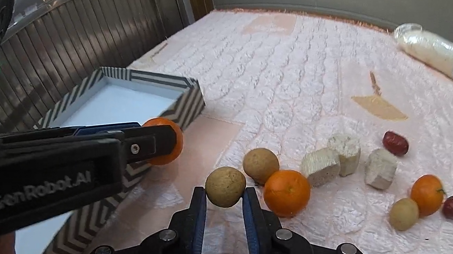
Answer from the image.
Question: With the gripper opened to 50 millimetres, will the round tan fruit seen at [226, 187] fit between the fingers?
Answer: yes

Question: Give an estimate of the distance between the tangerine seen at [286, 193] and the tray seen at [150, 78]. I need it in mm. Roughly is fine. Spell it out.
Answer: two hundred eighteen millimetres

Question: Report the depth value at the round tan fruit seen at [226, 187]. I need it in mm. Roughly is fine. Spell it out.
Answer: one hundred seventeen millimetres

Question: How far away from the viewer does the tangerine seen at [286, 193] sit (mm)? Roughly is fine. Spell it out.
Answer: one hundred twenty-six millimetres

